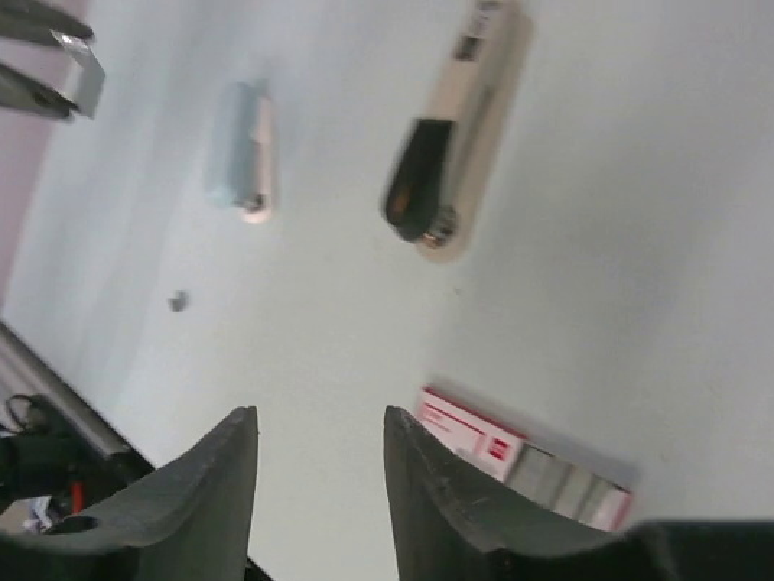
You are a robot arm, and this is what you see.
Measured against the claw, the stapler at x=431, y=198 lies right.
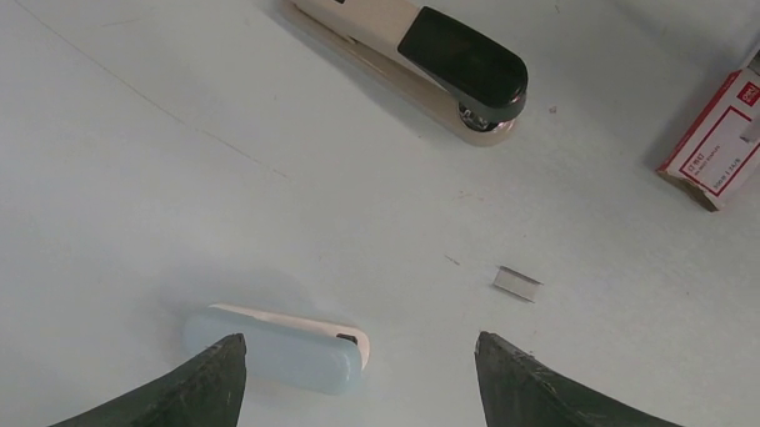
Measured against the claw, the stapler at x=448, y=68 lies right.
